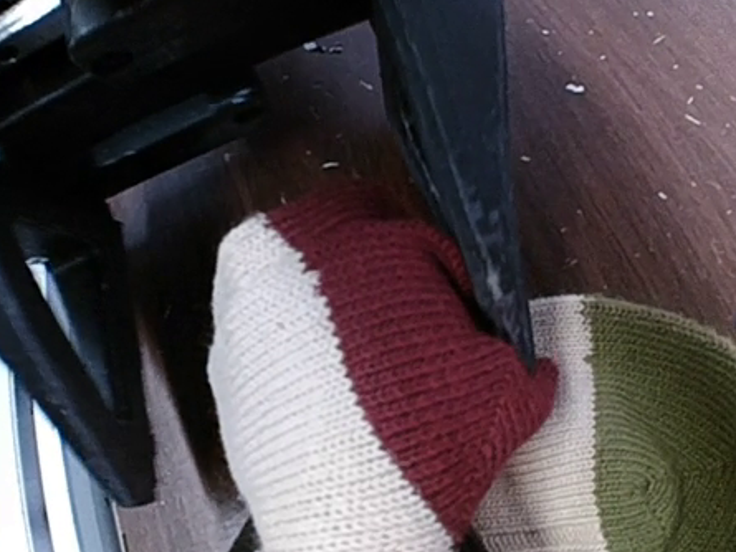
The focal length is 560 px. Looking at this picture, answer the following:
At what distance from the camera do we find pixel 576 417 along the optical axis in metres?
0.098

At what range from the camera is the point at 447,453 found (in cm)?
7.0

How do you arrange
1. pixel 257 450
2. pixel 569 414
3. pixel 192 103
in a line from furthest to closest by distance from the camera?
pixel 192 103
pixel 569 414
pixel 257 450

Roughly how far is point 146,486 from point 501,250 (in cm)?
8.2

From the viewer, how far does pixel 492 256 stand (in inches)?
3.34

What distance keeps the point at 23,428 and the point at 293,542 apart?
11.9cm

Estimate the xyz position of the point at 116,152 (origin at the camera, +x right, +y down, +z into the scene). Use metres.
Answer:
(-0.059, -0.028, 0.120)

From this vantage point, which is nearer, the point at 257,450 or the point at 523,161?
the point at 257,450

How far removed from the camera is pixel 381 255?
8.1cm

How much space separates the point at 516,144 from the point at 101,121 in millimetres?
101

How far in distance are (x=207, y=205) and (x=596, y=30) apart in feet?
0.416

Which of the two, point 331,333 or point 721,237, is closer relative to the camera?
point 331,333

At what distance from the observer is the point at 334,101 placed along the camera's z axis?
0.521ft

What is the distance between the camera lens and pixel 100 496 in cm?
12.8

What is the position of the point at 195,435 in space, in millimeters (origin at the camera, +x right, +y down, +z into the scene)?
(-41, 39, 129)

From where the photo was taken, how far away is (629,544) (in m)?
0.087

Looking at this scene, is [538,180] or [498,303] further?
[538,180]

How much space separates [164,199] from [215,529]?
0.315 ft

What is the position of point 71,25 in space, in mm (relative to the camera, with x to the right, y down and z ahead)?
(-48, -40, 75)

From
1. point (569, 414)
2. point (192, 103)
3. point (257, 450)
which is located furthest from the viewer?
point (192, 103)

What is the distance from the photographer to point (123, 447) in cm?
10.1

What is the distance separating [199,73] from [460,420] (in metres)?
0.088

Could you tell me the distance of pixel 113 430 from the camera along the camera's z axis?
0.326ft
